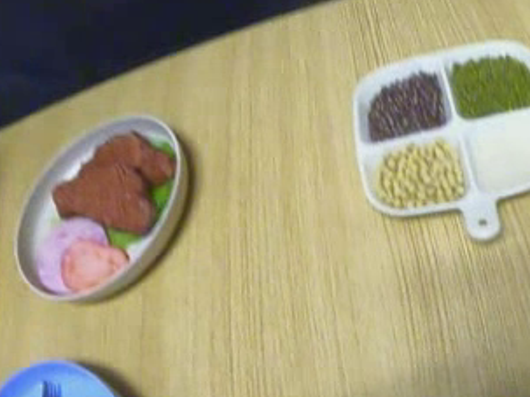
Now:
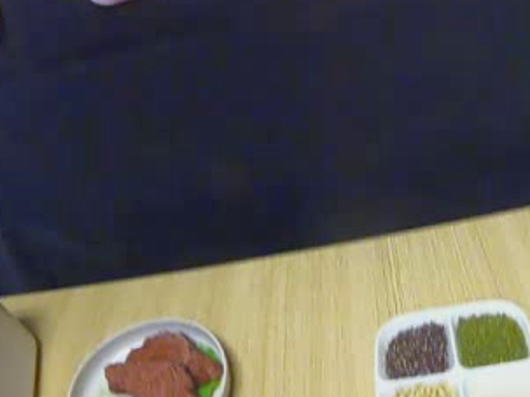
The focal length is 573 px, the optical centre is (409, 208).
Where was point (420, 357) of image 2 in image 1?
[410, 112]
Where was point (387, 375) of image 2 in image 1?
[371, 138]
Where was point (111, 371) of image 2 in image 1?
[59, 193]
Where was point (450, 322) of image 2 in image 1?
[443, 69]
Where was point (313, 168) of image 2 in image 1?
out of view
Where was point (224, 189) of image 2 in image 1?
out of view
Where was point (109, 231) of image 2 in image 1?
[60, 57]
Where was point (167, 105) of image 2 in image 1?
out of view
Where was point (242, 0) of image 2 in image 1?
out of view
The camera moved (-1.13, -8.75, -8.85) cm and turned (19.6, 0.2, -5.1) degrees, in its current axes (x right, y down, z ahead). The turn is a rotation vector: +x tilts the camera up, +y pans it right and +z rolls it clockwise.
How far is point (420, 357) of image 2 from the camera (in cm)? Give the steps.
Match in image 1: (410, 112)
Lens distortion: too large to triangulate
Depth ≈ 51.5 cm
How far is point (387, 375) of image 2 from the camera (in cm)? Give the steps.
Match in image 1: (371, 138)
Lens distortion: too large to triangulate
Depth ≈ 50.6 cm
